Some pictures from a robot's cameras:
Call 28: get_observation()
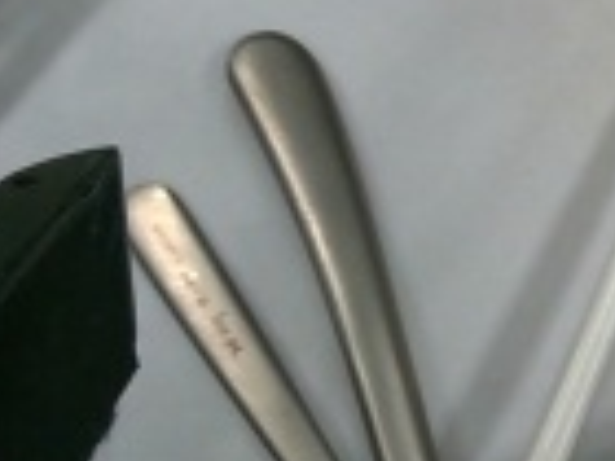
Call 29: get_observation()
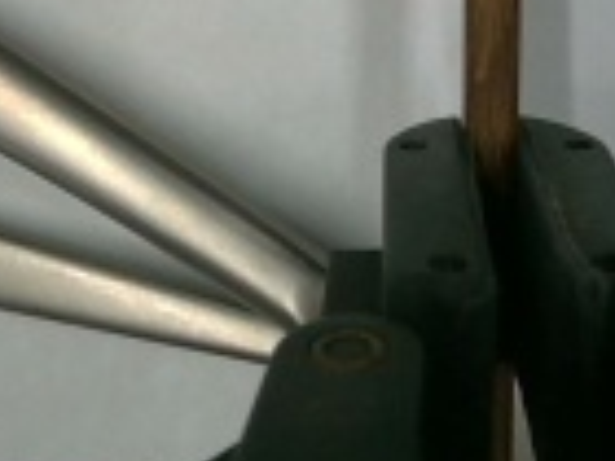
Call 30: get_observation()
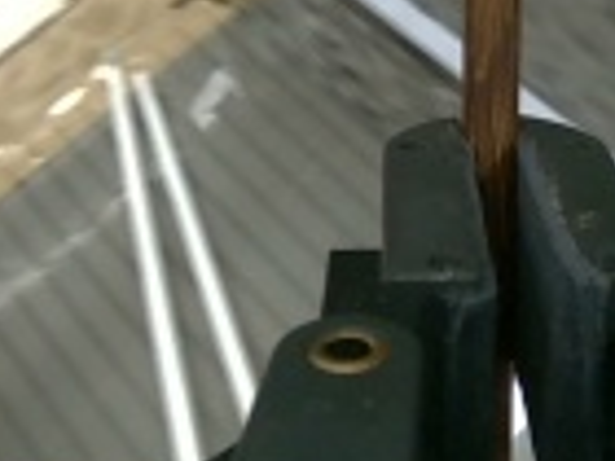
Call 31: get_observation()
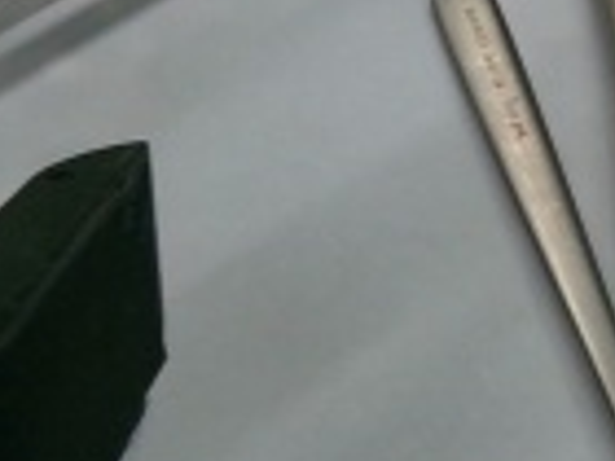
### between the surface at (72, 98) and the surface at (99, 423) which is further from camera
Of the surface at (72, 98) and the surface at (99, 423), the more distant from the viewpoint is the surface at (72, 98).

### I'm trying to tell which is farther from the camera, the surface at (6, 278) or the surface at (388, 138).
Depth comparison of the surface at (6, 278) and the surface at (388, 138): the farther is the surface at (388, 138).

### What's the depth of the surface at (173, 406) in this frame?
The z-distance from the camera to the surface at (173, 406) is 6.8 inches.

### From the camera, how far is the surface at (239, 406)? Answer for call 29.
The image puts the surface at (239, 406) at a depth of 5.6 inches.

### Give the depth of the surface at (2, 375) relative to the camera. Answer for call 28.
The distance between the lens and the surface at (2, 375) is 3.0 inches.

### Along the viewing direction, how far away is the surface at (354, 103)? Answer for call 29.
The camera sees the surface at (354, 103) at a depth of 5.0 inches.

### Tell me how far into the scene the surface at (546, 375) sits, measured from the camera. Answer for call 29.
Seen from the camera, the surface at (546, 375) lies at a depth of 3.2 inches.

